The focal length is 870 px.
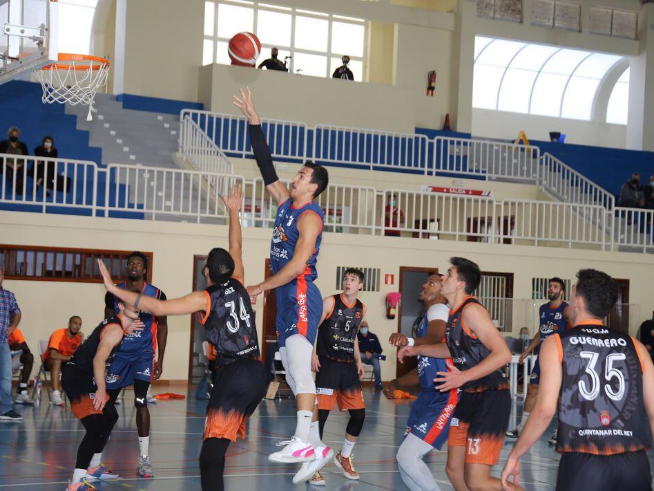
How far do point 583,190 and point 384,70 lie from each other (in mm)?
7754

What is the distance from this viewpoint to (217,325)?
5774 millimetres

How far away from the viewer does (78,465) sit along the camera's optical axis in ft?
23.0

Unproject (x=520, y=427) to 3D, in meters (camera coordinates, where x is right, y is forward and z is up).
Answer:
(2.79, 12.56, -2.62)

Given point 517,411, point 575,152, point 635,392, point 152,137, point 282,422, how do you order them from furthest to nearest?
point 575,152
point 152,137
point 517,411
point 282,422
point 635,392

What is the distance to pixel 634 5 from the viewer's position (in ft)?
97.7

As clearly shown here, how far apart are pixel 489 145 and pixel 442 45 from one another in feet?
13.4

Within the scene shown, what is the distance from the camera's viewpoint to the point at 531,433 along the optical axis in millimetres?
4376

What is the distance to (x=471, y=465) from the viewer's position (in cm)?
599

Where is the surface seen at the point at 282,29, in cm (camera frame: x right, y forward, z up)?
(-139, 2709, 669)

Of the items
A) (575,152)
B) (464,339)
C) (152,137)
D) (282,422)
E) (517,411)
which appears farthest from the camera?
(575,152)

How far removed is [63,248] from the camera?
16.4 m

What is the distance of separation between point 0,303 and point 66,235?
4559mm

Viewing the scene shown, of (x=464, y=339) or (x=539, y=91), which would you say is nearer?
(x=464, y=339)

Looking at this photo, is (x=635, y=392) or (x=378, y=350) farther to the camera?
(x=378, y=350)

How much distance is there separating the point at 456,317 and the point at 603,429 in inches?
72.7

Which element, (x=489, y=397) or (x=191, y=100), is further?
(x=191, y=100)

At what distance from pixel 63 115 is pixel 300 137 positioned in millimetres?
5904

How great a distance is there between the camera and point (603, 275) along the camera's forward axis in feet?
15.0

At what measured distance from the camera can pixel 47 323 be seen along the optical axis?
16259 mm

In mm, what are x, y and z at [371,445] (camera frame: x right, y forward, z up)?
(538, 10628, -2433)

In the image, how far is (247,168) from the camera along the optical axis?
20990mm

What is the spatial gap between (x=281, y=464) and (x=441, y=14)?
21.3m
